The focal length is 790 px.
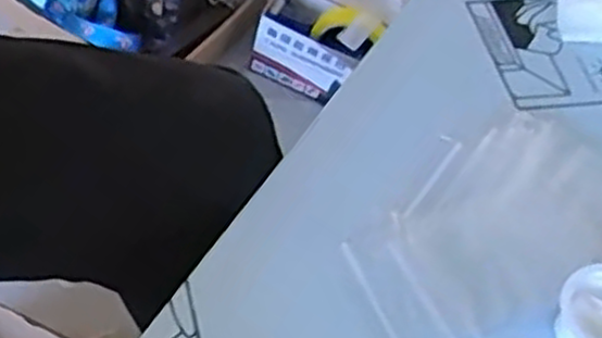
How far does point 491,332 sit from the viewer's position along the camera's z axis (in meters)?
0.424

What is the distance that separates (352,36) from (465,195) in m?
0.566

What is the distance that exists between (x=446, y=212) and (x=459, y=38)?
14.3cm

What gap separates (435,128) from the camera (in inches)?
19.36

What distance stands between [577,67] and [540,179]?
0.103 m

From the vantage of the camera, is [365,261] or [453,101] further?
[453,101]

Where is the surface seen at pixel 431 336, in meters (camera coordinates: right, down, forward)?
(0.066, 0.085, 0.413)

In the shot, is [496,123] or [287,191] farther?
[496,123]

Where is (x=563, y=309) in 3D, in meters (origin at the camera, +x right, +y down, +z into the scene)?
(0.131, 0.072, 0.423)

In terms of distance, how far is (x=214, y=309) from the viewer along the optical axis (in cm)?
39.5

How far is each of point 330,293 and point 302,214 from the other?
0.047 meters

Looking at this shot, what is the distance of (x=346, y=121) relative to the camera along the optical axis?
48.4 centimetres

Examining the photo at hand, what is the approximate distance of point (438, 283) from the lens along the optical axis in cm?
43.1

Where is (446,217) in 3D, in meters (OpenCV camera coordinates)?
(0.078, 0.028, 0.454)

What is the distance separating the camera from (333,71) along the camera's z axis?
1.049 m

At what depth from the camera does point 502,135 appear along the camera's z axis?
0.495 metres

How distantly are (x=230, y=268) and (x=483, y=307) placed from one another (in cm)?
13.3

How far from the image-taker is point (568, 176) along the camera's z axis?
48.7 cm

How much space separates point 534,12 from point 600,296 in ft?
0.716

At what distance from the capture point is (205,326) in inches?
15.34
